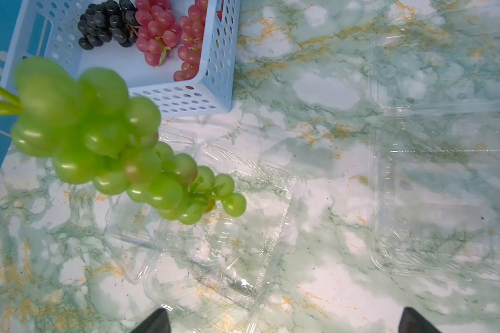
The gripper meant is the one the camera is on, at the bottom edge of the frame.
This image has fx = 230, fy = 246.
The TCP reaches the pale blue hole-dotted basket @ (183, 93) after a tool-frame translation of 11.1 cm left, 5.7 cm up and 22.5 cm forward.
